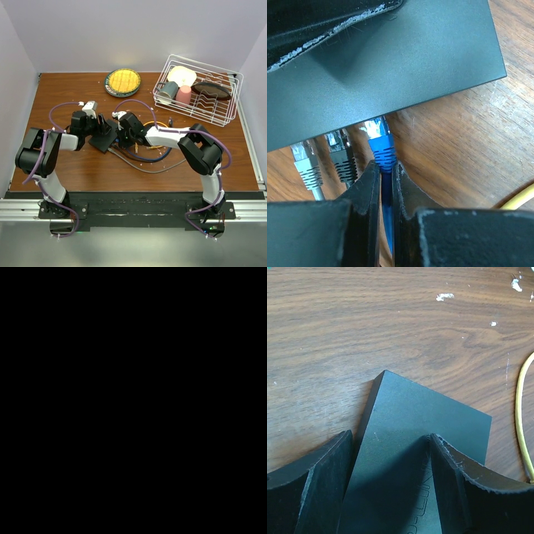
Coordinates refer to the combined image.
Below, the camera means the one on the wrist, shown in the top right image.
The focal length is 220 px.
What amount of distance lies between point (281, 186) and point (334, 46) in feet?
0.420

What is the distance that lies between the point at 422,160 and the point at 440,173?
0.015 metres

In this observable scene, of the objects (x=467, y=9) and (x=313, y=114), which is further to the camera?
(x=313, y=114)

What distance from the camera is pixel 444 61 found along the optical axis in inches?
4.31

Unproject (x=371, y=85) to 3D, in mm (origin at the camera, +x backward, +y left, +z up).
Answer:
(-118, 16, 26)

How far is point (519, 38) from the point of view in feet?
0.403

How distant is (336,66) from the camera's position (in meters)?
0.119

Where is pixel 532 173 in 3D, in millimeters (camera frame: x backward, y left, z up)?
(-135, -79, -24)

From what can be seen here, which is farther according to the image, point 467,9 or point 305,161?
point 305,161

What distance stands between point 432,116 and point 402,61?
1.68 inches

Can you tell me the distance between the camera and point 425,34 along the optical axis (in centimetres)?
10.9

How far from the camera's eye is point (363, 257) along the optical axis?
0.057 meters

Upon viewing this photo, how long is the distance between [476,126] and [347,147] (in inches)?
3.17

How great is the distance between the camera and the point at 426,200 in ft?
0.275

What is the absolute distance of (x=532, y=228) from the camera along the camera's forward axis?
3.3 cm

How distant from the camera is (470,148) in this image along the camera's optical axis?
140mm

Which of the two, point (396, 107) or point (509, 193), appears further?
point (509, 193)
